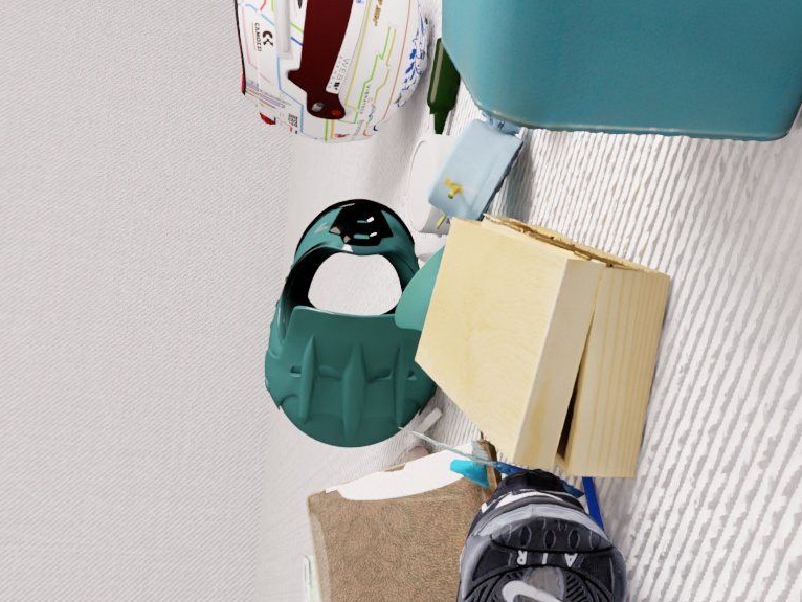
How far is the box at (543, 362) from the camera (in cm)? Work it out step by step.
Opposite edges: (424, 320), (653, 374)
Physical size across the line of sight ~ 15.9 cm
Size in the image = sqrt((653 - 424)**2 + (374 - 320)**2) = 235 px
Focal length ~ 960 px
Depth = focal length * physical size / size in the image = 960 * 15.9 / 235 = 65.0 cm
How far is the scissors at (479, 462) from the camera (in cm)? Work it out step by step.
Opposite edges: (410, 431), (577, 497)
Physical size across the line of sight ~ 11.4 cm
Size in the image = sqrt((577 - 410)**2 + (497 - 431)**2) = 180 px
Depth = focal length * physical size / size in the image = 960 * 11.4 / 180 = 60.8 cm
